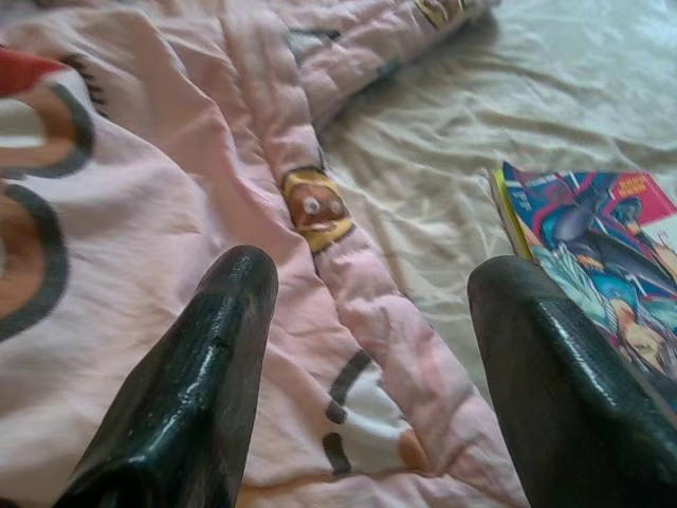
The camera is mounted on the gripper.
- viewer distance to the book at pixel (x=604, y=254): 315 mm.
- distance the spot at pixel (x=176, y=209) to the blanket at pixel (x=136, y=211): 22 mm.
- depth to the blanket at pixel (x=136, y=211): 239 mm.
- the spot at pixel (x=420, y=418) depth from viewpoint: 225 mm.
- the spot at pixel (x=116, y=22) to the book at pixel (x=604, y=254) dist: 396 mm.
